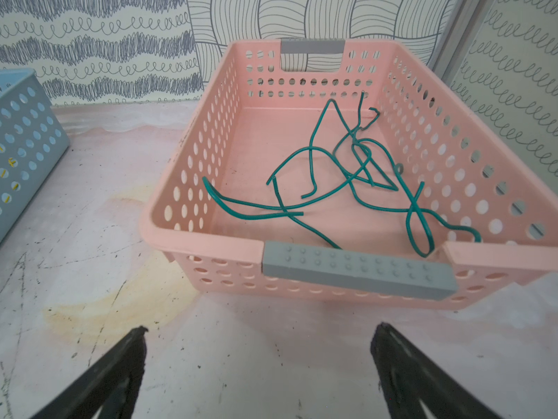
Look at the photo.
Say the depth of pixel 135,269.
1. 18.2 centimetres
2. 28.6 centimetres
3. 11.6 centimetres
1.
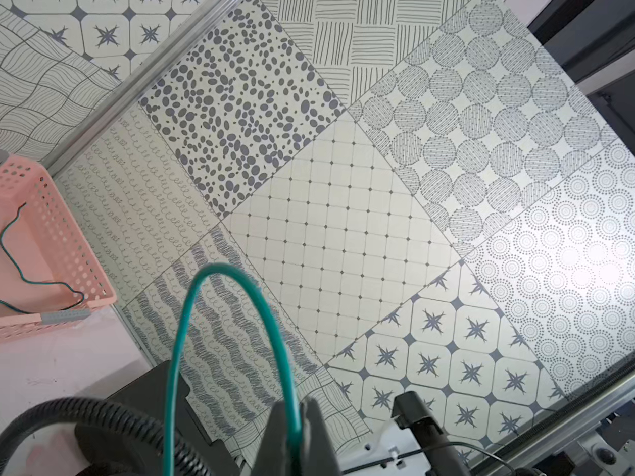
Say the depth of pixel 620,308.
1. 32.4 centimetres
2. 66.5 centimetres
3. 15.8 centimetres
2.
